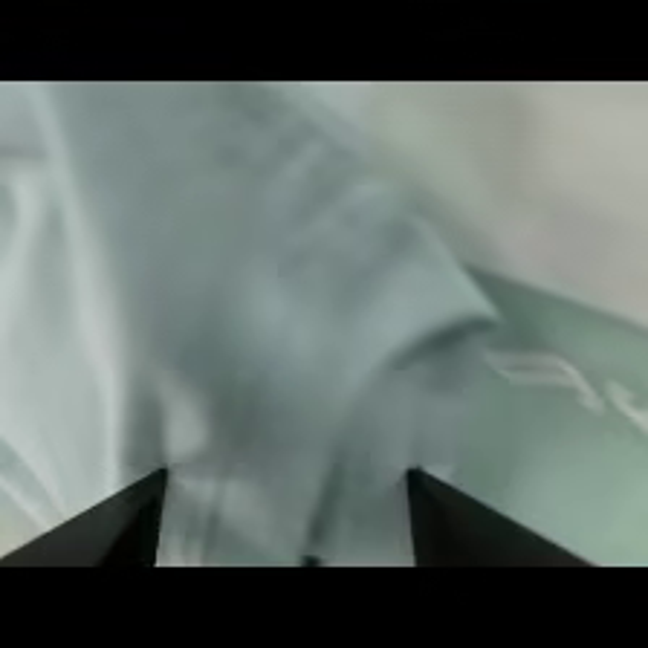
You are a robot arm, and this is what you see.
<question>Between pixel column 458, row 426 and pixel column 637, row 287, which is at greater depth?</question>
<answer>pixel column 458, row 426</answer>
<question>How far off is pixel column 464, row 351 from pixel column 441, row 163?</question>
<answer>approx. 0.047 m</answer>
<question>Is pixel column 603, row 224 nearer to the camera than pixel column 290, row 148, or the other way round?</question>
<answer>pixel column 603, row 224</answer>
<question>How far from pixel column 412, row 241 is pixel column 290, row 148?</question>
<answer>approx. 0.041 m</answer>
